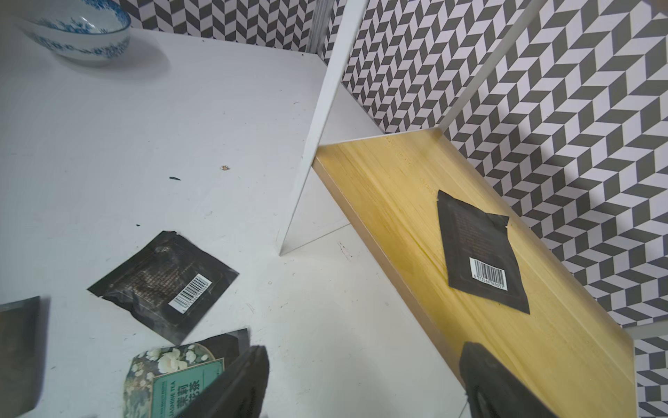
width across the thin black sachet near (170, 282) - 92 millimeters
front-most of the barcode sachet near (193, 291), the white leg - The white leg
